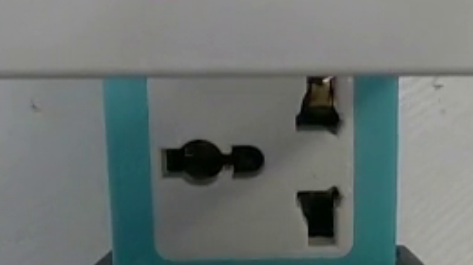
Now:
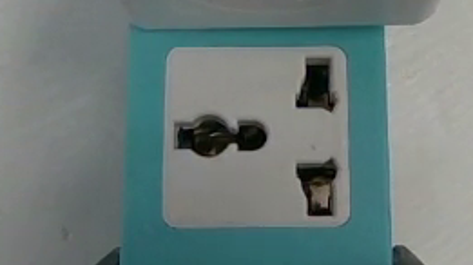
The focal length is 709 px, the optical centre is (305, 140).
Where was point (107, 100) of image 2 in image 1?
[87, 260]
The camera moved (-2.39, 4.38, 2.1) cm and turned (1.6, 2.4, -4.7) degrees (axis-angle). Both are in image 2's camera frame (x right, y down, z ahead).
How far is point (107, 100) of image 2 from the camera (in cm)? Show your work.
Same point in image 1: (87, 260)
Lens distortion: small
With the camera's turn undone = (87, 260) rotated by (-1.6, -2.4, 4.7) degrees = (43, 262)
Shift in y = 262 - 100 = 162 px
Pixels from centre = 262 - 140 = 122 px
Depth = (focal length · move down - pixels from centre · move ahead) / shift = (709 · 4.38 - 122 · 2.1) / 162 = (3105.42 - 256.2) / 162 = 2849.22 / 162 = 17.6 cm
